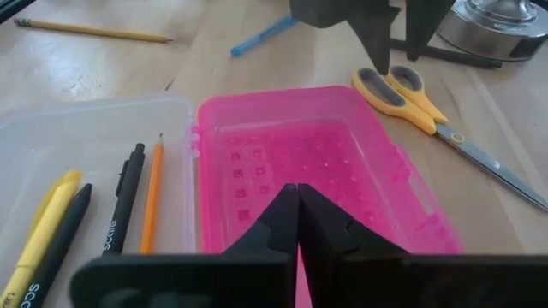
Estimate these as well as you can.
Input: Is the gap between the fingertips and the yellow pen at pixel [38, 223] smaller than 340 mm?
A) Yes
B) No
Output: A
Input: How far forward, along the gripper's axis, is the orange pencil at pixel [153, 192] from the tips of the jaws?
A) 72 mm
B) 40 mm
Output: A
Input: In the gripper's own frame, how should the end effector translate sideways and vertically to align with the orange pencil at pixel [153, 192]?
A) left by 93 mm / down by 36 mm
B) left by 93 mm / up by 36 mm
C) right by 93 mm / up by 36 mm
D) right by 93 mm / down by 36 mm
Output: A
